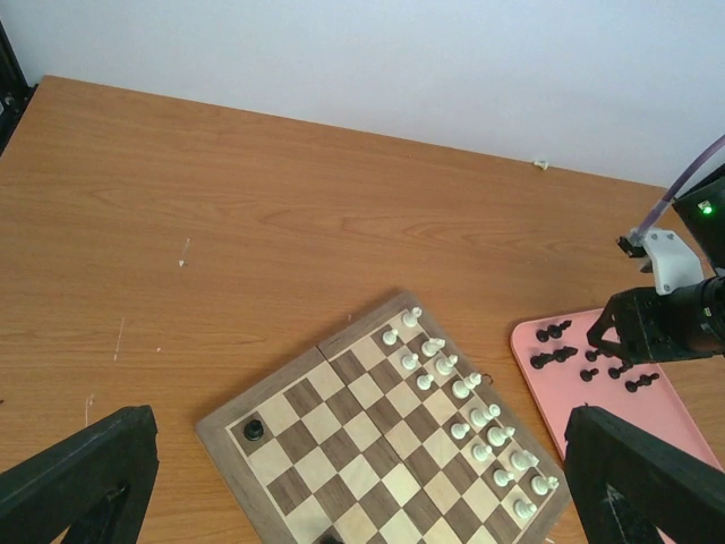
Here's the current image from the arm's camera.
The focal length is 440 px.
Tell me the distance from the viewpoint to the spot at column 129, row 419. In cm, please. about 8.5 centimeters
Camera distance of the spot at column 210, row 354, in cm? about 46.5 centimeters
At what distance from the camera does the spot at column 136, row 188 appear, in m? about 0.547 meters
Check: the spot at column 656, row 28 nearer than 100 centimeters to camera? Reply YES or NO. YES
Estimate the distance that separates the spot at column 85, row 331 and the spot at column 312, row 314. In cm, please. about 23.5 centimeters
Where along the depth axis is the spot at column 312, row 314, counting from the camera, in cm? about 52.2 centimeters
